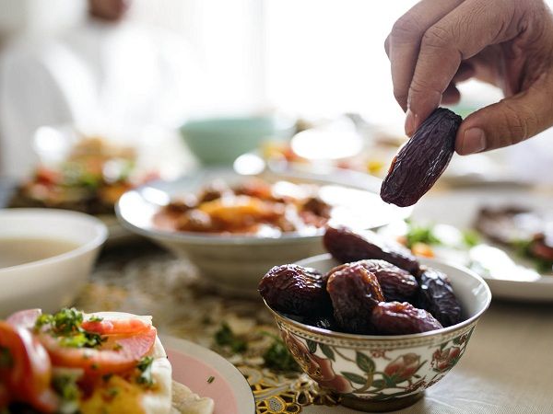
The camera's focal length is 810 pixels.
If you stretched a string from the spot at pixel (x=547, y=292) straight to the pile of dates at (x=364, y=290), how long would it be, in inches? Round it. Leave out the unit.
=> 7
Guess how far the tomato slice at (x=103, y=355) is from the lens. I need it in inches. Round it. Leave out the unit.
=> 15
In this image, which is closer: the white ceramic plate at (x=254, y=249) or the pile of dates?
=> pile of dates
Tell me the distance between the camera and the spot at pixel (x=410, y=165). I need it in inches. Round it. Leave out the unit.
=> 17
Checking: how far is the spot at pixel (x=56, y=269) from my camera right now, in inches? Round it. Leave out the unit.
=> 19
Can you tell me which is farther away, the spot at pixel (x=329, y=348) or the spot at pixel (x=547, y=292)?
=> spot at pixel (x=547, y=292)
